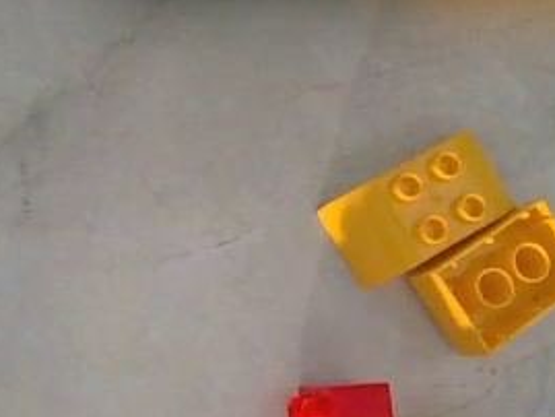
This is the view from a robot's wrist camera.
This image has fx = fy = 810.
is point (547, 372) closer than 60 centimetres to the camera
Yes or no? Yes.
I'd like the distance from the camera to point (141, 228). Approx. 27.2 centimetres.
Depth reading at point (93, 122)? Approx. 27.4 centimetres.
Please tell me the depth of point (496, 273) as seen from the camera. Approx. 28.0 centimetres.
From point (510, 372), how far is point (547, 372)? Approx. 1.4 centimetres.
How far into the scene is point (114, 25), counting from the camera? Approx. 28.4 centimetres.
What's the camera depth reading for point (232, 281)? Approx. 27.6 centimetres.
